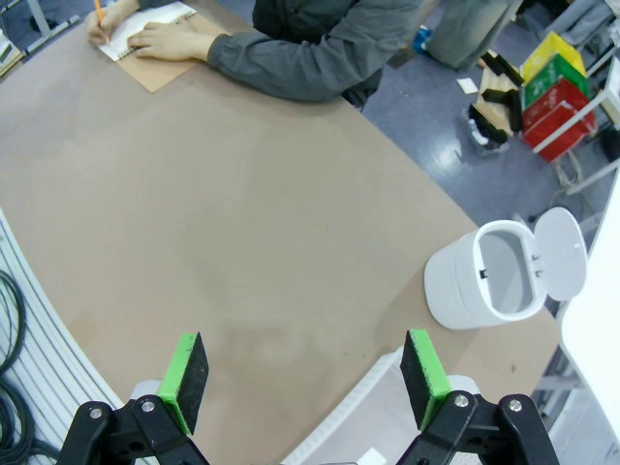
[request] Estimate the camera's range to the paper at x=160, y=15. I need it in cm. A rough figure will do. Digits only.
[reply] 59
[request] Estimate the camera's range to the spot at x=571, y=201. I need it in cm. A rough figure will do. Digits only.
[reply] 183
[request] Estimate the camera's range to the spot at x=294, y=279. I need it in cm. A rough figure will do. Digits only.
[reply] 49
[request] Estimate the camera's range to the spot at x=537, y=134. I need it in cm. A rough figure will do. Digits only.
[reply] 177
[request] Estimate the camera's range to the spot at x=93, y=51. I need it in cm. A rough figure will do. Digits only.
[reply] 55
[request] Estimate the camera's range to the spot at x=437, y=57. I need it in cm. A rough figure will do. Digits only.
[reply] 189
